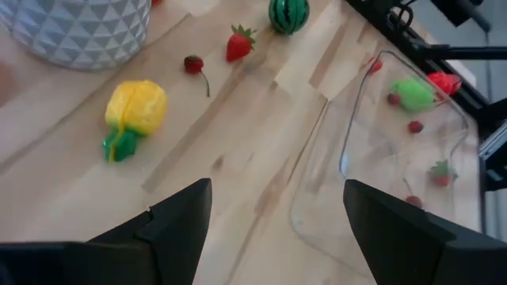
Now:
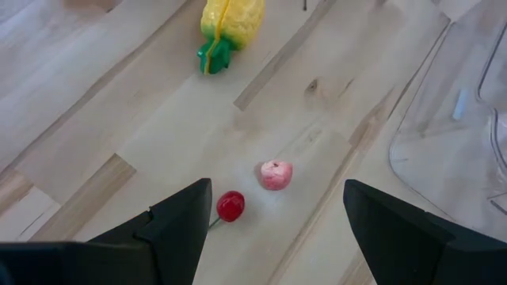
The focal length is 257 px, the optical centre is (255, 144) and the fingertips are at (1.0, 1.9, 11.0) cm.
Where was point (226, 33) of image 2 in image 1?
[129, 126]
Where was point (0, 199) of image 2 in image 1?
out of view
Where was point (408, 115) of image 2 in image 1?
[303, 180]
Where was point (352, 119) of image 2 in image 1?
[256, 190]
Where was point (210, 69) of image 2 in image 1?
[115, 157]
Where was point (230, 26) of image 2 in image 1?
[134, 120]
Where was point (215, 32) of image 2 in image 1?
[118, 125]
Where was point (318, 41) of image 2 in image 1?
[222, 122]
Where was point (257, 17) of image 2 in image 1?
[159, 110]
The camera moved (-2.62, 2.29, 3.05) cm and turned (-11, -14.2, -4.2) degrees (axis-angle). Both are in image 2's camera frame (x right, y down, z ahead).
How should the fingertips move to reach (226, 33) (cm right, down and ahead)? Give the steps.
Match in image 1: (129, 126)
Lens distortion: small
Without the rotation = (129, 126) rotated by (11, 14.2, 4.2) degrees = (201, 72)
Parallax in y = 72 − 33 = 39 px
Pixels from centre = 72 − 144 = -72 px
Depth = (focal length × move down − pixels from centre × move ahead) / parallax = (257 × 2.29 − (-72) × 3.05) / 39 = (588.53 − (-219.6)) / 39 = 808.13 / 39 = 20.7 cm
Right of the camera = (x − centre x) × depth / focal length = (226 − 255) × 20.7 / 257 = -2.3 cm
Down from the camera = (y − centre y) × depth / focal length = (33 − 144) × 20.7 / 257 = -8.9 cm
Offset = (right, down, depth) − fingertips = (-2.3, -8.9, 20.7) − (1.0, 1.9, 11.0) = (-3.3, -10.8, 9.7) cm
Is that point where the fingertips would close? no
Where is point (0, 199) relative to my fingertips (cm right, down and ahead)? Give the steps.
Match in image 1: out of view, so can't triangulate
Depth by eye ≈ 18.3 cm
Right of the camera ≈ -18.4 cm
Down from the camera ≈ 3.9 cm
Offset = (right, down, depth) − fingertips = (-18.4, 3.9, 18.3) − (1.0, 1.9, 11.0) = (-19.4, 2.0, 7.3) cm
Is that point where the fingertips would close? no
